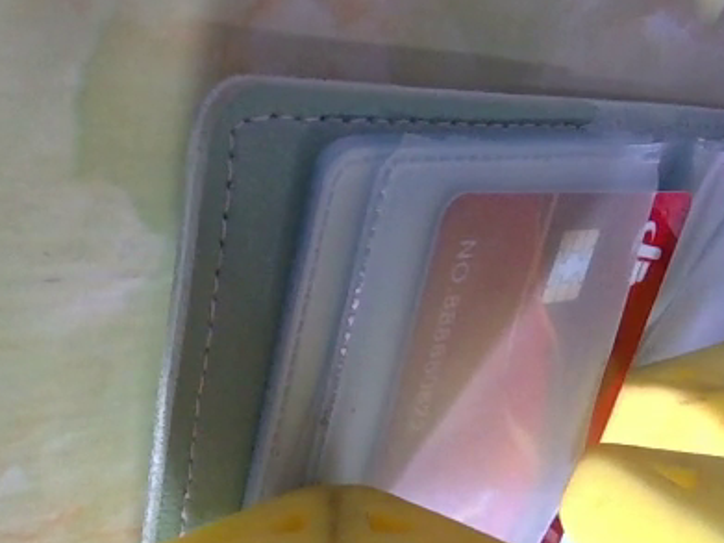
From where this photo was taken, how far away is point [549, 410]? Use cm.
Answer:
11.9 centimetres
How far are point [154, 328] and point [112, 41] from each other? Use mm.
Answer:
30 millimetres
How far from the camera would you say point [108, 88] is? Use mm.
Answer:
63 millimetres
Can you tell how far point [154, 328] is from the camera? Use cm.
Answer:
7.6 centimetres
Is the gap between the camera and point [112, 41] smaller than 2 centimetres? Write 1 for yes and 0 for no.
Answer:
0
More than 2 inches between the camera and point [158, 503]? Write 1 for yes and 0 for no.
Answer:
1
